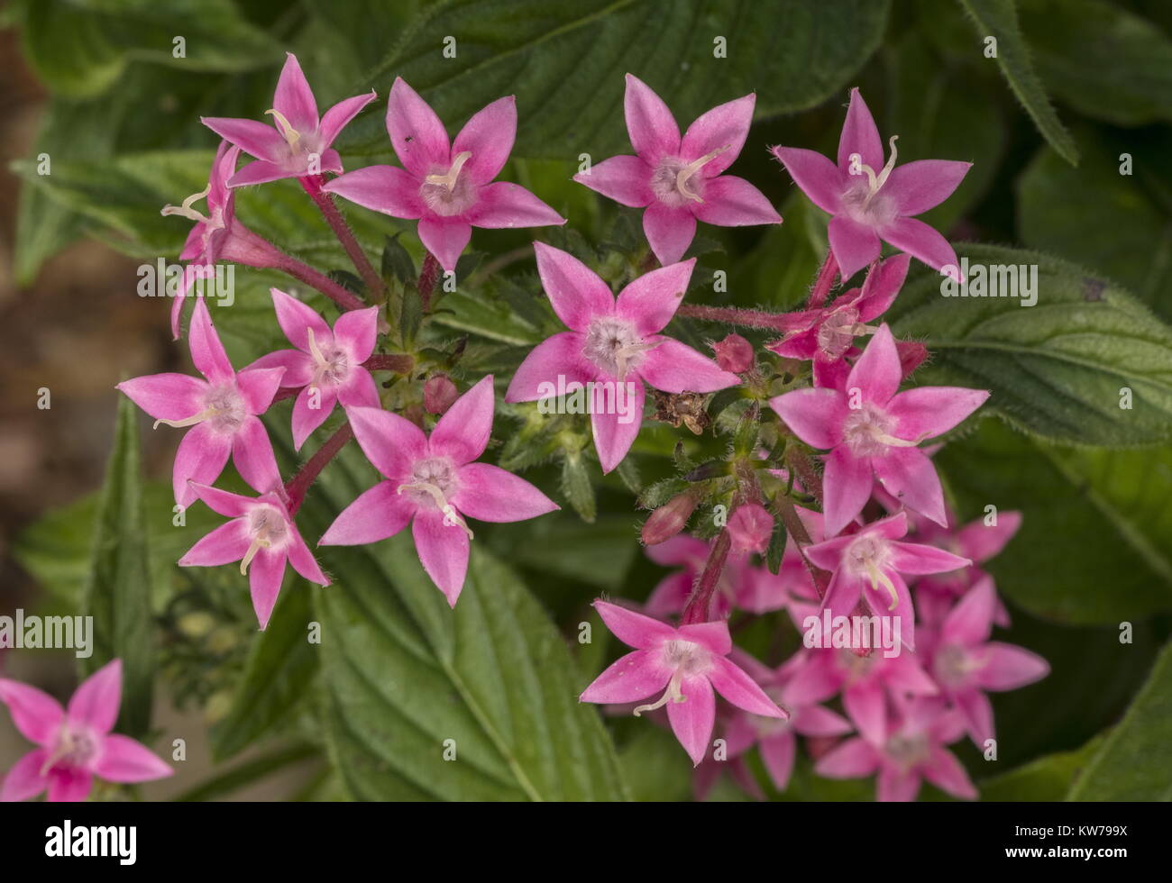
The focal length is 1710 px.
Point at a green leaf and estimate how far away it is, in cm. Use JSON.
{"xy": [123, 578], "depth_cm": 13.4}
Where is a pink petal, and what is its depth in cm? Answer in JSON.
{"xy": [499, 496], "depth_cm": 10.2}
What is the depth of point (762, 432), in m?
0.10
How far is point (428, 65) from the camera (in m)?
0.11
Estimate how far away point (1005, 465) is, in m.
0.14
